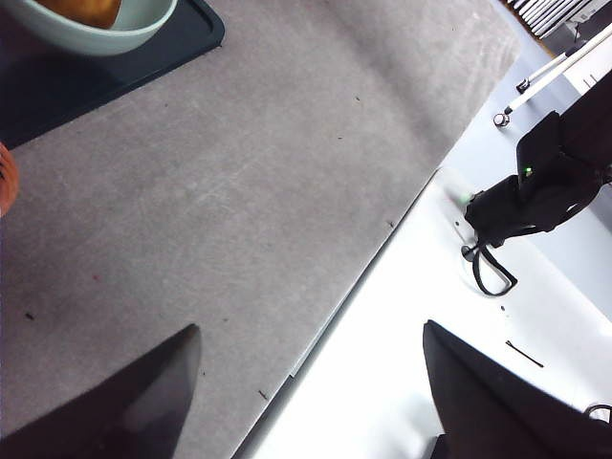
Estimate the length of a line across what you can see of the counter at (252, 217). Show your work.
Physical span ≈ 25.3 cm
Edges: (100, 109), (349, 287)
Span in pixels = √((349 - 100)² + (287 - 109)²) = 306 px
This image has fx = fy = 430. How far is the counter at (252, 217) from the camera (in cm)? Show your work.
Depth = focal length × physical span / span in pixels = 430 × 25.3 / 306 = 35.6 cm
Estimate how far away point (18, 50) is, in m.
0.322
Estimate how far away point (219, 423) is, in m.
0.292
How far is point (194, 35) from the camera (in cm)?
41.7
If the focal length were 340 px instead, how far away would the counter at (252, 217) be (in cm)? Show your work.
Depth = focal length × physical span / span in pixels = 340 × 25.3 / 306 = 28.1 cm
